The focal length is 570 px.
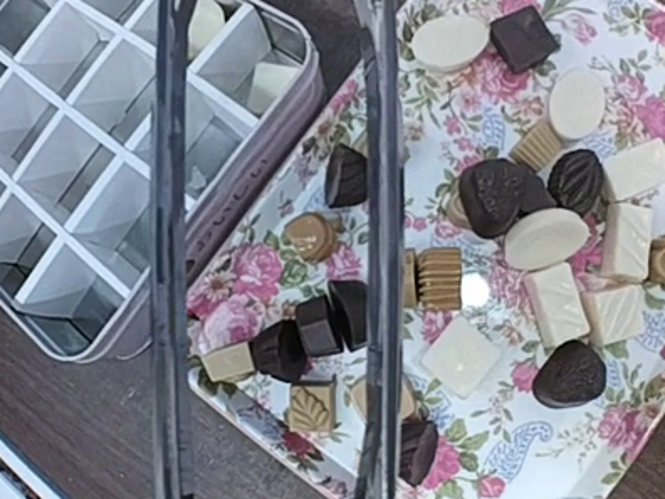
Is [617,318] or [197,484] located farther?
[197,484]

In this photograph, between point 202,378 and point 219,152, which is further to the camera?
point 219,152

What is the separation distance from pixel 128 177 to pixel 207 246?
0.049 metres

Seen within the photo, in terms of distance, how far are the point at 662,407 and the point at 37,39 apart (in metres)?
0.354

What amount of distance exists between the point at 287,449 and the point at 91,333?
11.7 centimetres

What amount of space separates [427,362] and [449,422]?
0.116 feet

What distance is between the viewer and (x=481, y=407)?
252 millimetres

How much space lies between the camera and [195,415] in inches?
10.58

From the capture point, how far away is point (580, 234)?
24.0 cm

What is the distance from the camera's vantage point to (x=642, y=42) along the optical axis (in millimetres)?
266

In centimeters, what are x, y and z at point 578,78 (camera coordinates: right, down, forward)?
(12.1, -8.1, 25.2)

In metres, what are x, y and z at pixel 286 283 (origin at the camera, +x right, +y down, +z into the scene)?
(-0.022, 0.016, 0.268)

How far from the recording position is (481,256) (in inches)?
10.24

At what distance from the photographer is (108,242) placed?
260mm

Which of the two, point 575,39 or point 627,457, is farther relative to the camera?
point 575,39

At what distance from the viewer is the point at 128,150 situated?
0.773ft

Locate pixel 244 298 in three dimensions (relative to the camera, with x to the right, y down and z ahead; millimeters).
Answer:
(-42, 23, 269)

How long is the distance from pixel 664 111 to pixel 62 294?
0.321 m

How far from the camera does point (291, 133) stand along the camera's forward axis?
0.262 m

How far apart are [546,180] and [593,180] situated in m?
0.024

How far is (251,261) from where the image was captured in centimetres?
27.0
